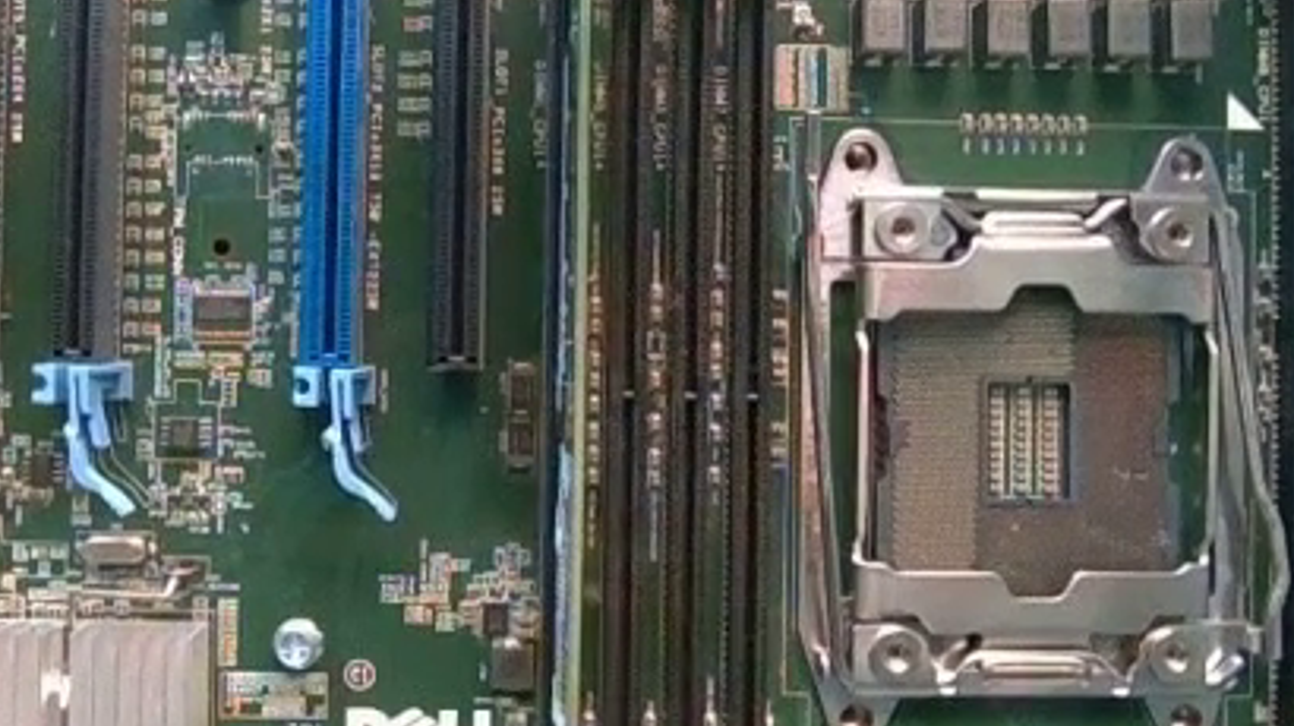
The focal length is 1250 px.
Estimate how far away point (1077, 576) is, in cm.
20.5
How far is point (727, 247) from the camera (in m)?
0.208
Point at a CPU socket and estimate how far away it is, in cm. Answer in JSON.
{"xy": [1036, 503], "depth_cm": 20.7}
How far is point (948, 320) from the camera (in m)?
0.206
